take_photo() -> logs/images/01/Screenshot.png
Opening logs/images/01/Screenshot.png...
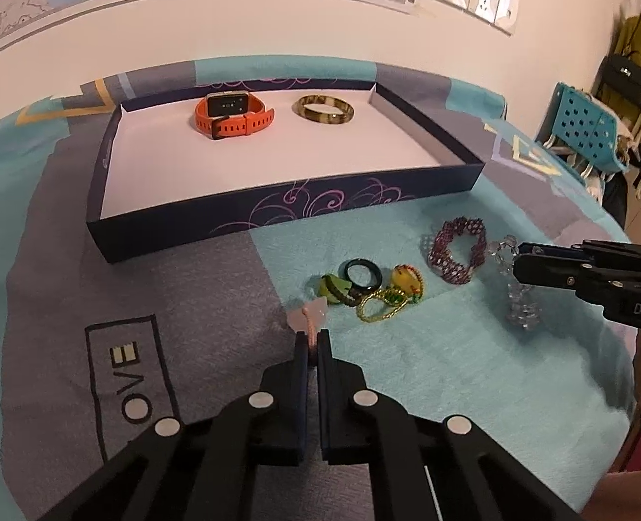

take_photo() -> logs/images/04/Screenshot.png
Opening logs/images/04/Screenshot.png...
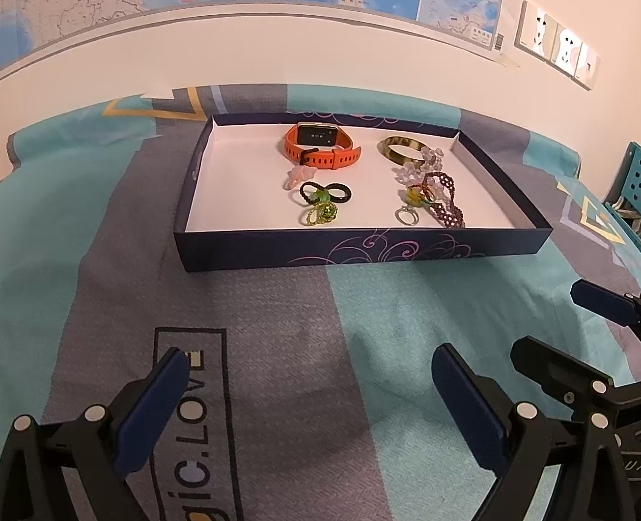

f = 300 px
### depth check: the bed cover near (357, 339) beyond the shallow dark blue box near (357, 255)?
no

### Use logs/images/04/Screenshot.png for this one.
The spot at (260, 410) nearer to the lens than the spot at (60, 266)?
yes

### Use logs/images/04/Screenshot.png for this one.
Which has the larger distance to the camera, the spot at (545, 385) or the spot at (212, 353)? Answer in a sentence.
Of the two, the spot at (545, 385) and the spot at (212, 353), the farther is the spot at (212, 353).

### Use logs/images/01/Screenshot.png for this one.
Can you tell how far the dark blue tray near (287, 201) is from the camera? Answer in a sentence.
The dark blue tray near (287, 201) sits 170 mm from the camera.

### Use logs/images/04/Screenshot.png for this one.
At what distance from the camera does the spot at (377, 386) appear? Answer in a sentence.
The spot at (377, 386) sits 140 mm from the camera.

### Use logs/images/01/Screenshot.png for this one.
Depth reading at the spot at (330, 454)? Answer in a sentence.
The z-distance from the camera to the spot at (330, 454) is 66 mm.

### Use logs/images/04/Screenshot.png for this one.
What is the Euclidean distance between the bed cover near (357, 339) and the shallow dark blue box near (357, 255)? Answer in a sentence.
The bed cover near (357, 339) and the shallow dark blue box near (357, 255) are 55 mm apart.

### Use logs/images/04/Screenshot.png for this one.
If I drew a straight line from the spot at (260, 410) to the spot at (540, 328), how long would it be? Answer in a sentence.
Going straight from the spot at (260, 410) to the spot at (540, 328) covers 195 mm.

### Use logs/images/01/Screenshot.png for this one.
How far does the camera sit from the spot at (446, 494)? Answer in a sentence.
The spot at (446, 494) has a depth from the camera of 53 mm.

